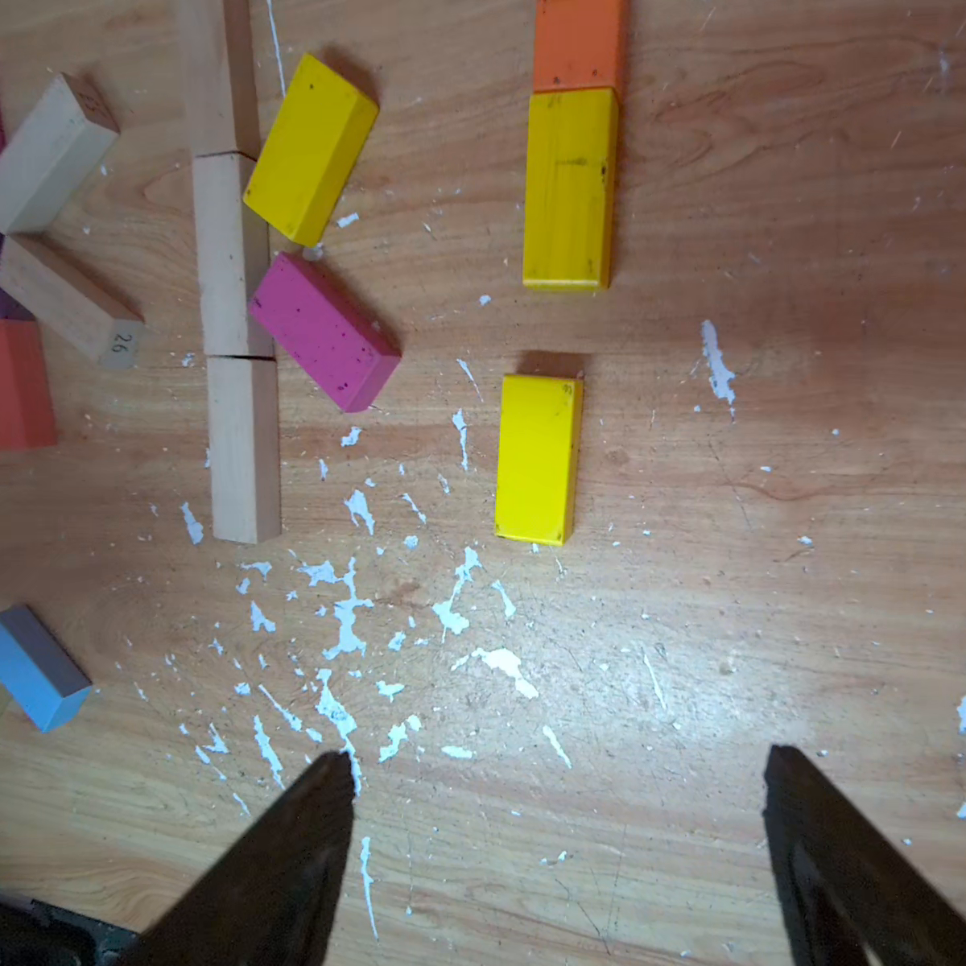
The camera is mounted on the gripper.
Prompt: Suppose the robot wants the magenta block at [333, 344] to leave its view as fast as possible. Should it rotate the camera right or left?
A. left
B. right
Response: B. right

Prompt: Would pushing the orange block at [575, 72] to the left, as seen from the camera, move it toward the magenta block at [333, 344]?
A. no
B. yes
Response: B. yes

